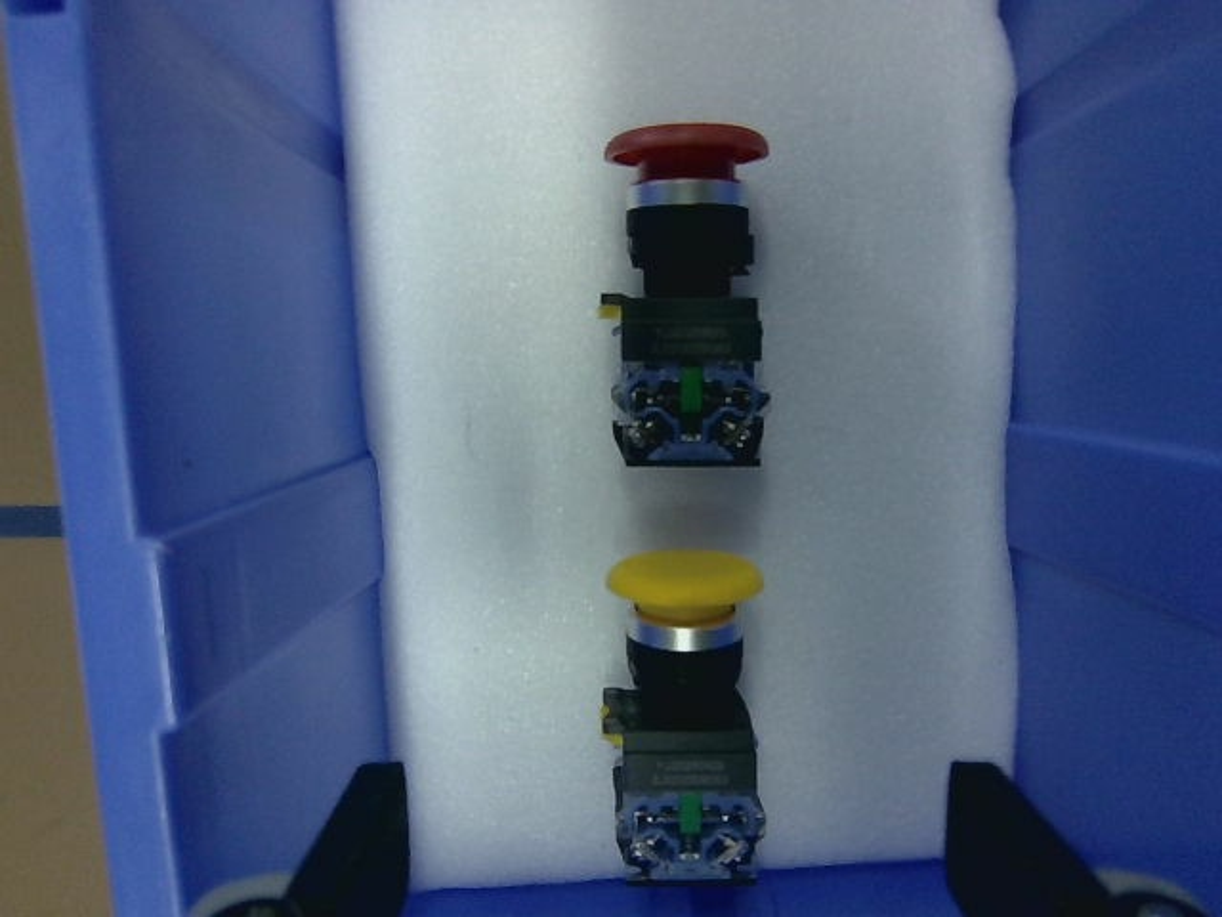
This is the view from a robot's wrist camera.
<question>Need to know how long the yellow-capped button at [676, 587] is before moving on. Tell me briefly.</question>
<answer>Lengthwise, the yellow-capped button at [676, 587] comes in at around 36 millimetres.</answer>
